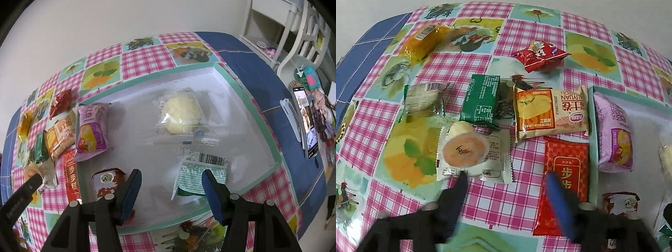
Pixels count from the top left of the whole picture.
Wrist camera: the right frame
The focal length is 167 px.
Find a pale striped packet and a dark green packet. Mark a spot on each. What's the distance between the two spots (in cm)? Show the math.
Pale striped packet: pixel (424, 98), depth: about 20.5 cm
Dark green packet: pixel (481, 101), depth: about 19.5 cm
Offset in the image plane: about 8.4 cm
Depth offset = 20.5 - 19.5 = 1.0 cm
Total distance = sqrt(offset in the image plane^2 + depth offset^2) = sqrt(8.4^2 + 1.0^2) = 8.5 cm
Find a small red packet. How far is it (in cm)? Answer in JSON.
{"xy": [541, 55], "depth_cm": 21.4}
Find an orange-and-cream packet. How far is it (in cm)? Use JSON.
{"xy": [551, 114], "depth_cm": 18.2}
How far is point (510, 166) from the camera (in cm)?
18.7
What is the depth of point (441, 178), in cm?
17.3
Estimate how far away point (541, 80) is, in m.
0.242
